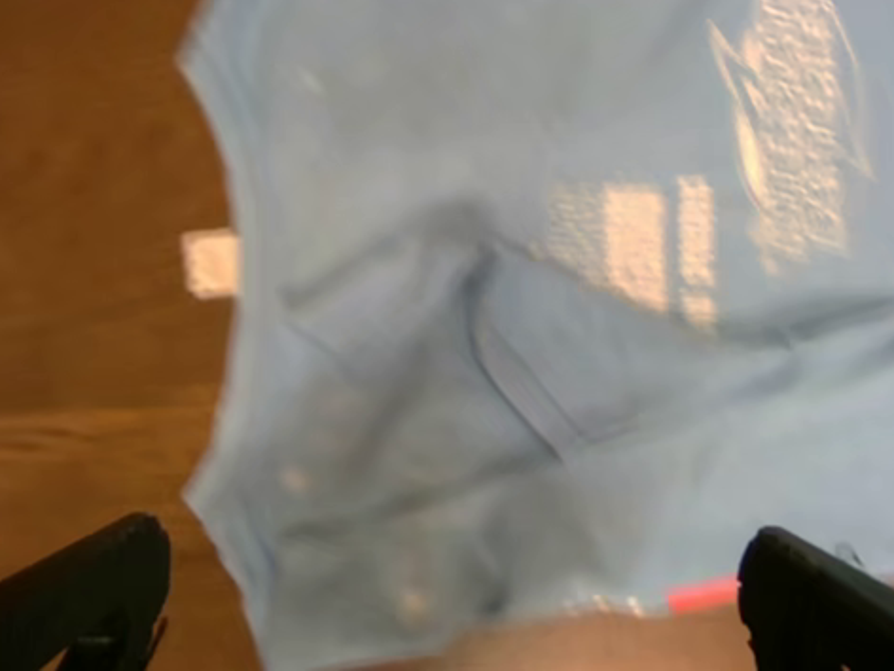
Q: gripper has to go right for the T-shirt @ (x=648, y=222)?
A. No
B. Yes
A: B
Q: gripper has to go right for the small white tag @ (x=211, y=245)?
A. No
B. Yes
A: A
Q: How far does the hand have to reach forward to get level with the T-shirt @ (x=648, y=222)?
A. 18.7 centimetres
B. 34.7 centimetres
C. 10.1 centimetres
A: A
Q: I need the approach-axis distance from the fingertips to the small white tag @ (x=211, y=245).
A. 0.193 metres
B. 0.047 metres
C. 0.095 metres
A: A
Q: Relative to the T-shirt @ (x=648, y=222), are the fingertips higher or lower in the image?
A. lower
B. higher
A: A
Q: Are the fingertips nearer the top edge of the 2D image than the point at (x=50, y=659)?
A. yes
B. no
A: A
